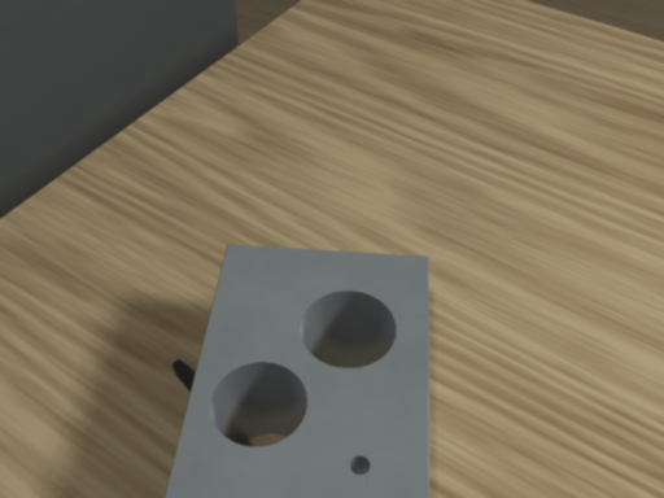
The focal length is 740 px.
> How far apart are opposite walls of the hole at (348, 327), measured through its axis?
5 cm
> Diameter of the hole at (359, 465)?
1 cm
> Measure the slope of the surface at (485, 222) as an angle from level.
0°
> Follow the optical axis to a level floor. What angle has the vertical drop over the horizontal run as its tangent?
47°
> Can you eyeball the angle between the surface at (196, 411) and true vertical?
90°
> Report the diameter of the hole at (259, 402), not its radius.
5 cm
